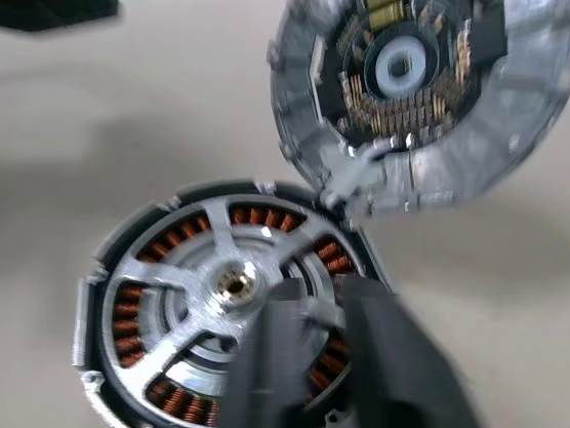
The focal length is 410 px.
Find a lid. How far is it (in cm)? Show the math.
Pixel: (412, 103)
Edges: (274, 108), (562, 108)
Span in the image = 562 − 274 = 288 px
Physical span ≈ 8.0 cm
Distance = focal length × physical span ÷ span in the image = 410 × 8.0 ÷ 288 = 11.4 cm
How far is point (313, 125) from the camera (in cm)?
13.0
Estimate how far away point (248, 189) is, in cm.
12.9
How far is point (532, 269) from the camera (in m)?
0.157
